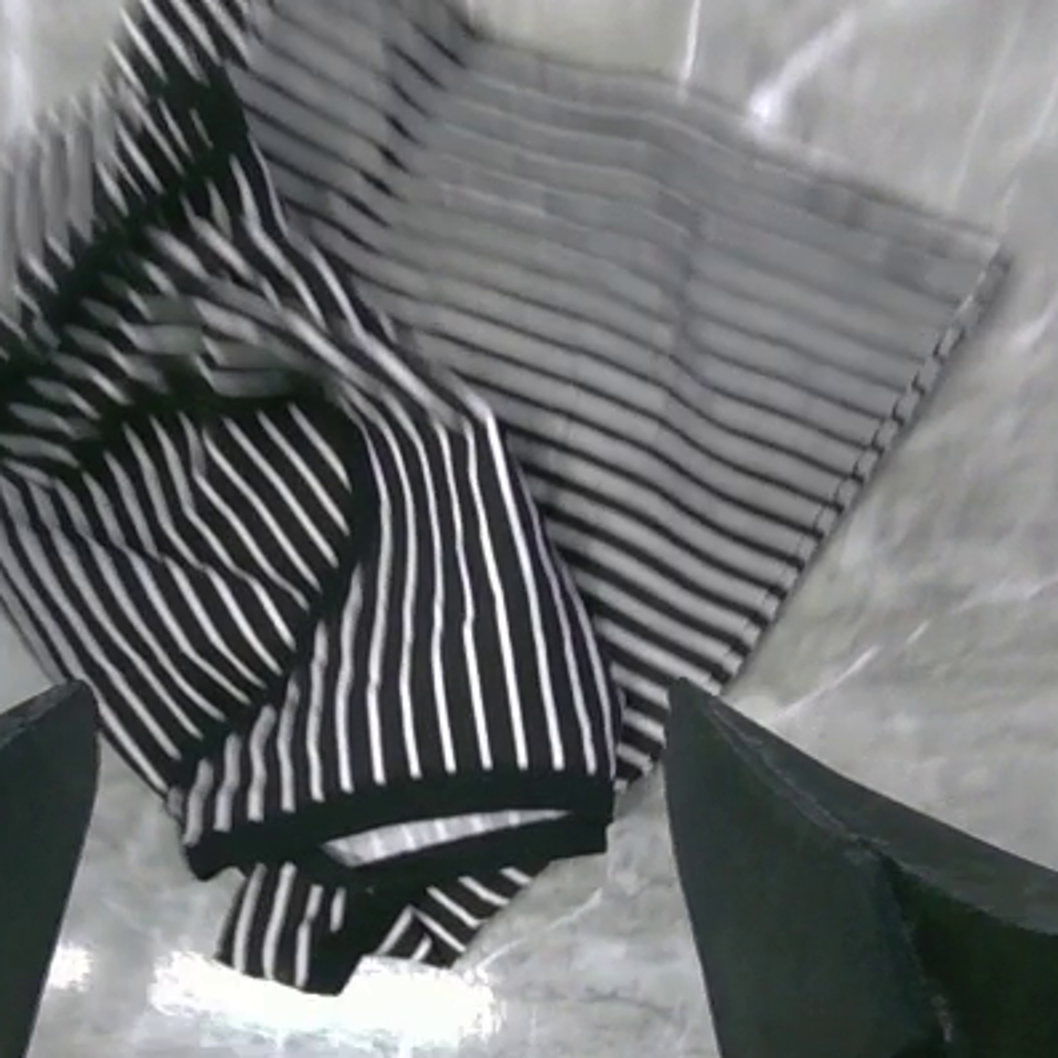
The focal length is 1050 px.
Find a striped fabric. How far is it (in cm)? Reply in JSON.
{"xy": [430, 395], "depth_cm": 31.2}
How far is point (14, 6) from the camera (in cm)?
39.9
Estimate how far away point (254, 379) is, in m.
0.328
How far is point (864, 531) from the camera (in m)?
0.303
